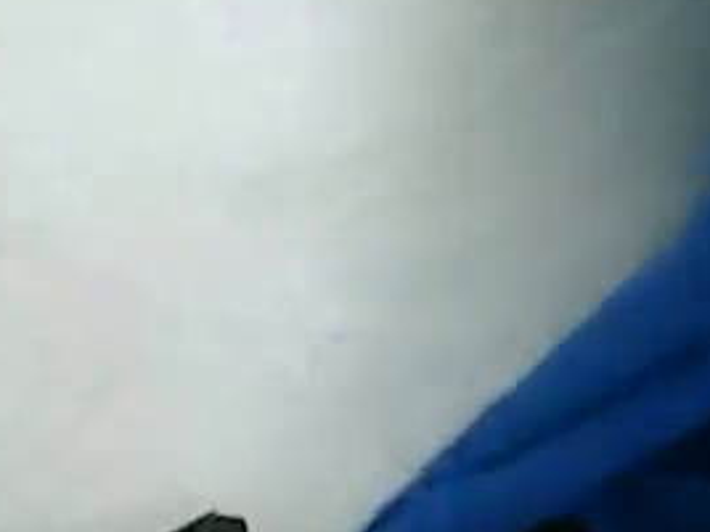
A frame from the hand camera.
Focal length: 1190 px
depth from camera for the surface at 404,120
12.0 cm
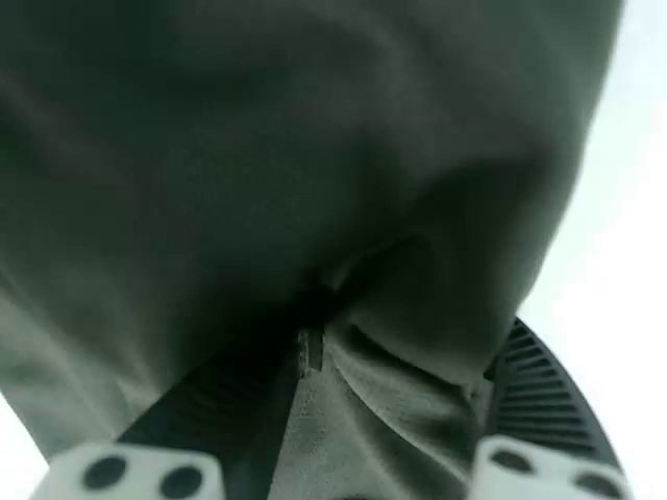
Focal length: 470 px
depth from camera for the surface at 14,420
15.7 cm
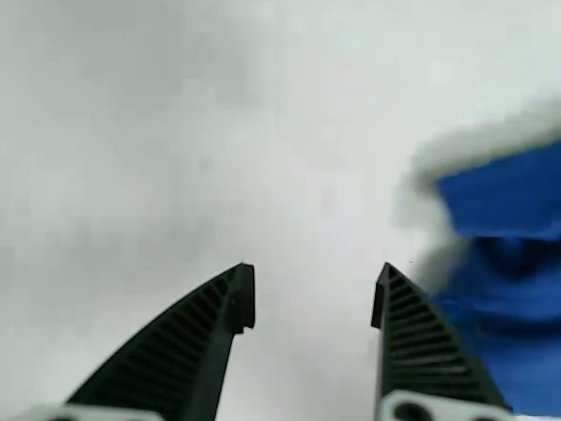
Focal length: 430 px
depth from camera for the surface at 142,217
22.4 cm
